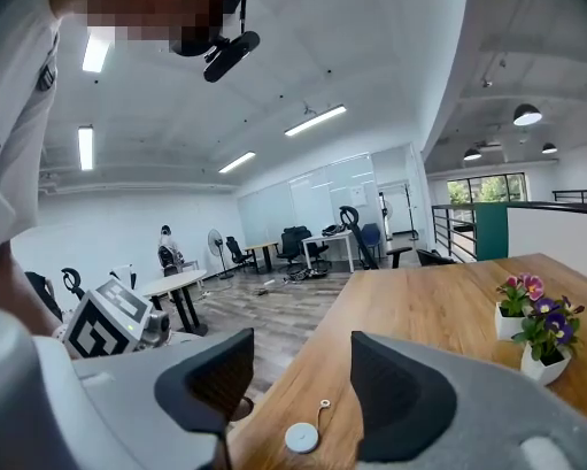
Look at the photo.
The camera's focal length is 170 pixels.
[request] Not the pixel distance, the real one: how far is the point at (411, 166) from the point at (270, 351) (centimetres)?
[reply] 440.7 centimetres
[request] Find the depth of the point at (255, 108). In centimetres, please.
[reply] 324.0 centimetres
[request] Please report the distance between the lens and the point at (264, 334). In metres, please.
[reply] 1.653 metres
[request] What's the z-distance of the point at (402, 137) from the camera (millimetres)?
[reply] 2988 millimetres
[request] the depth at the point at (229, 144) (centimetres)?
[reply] 434.2 centimetres
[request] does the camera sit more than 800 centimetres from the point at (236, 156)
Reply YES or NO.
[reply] NO
